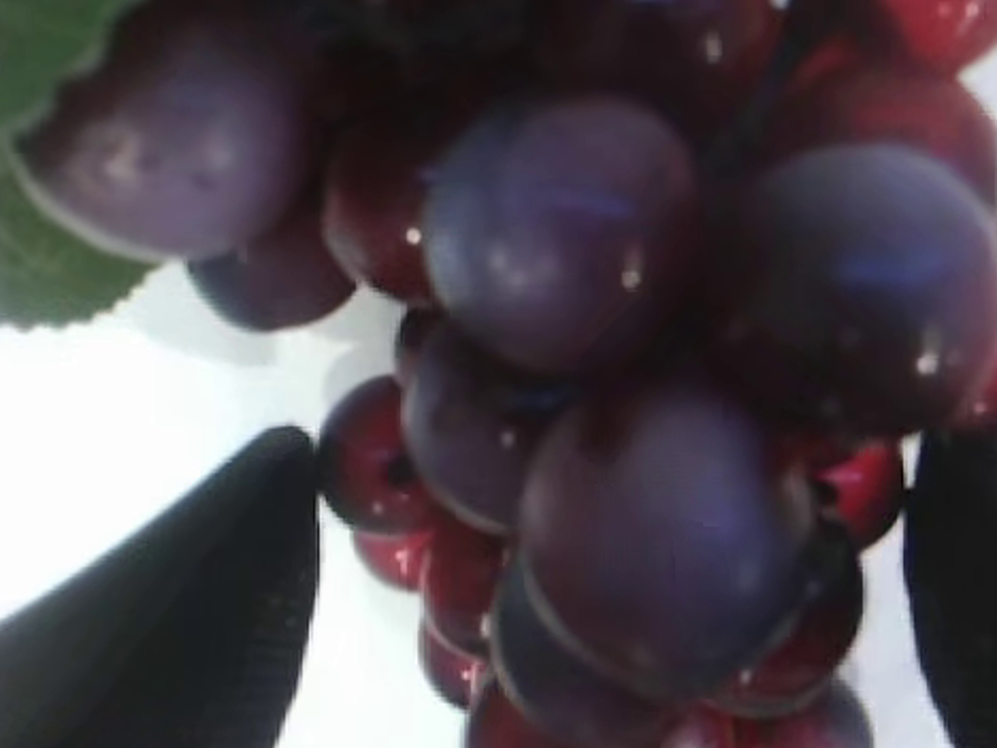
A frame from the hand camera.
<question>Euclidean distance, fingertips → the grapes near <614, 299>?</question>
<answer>2.3 inches</answer>
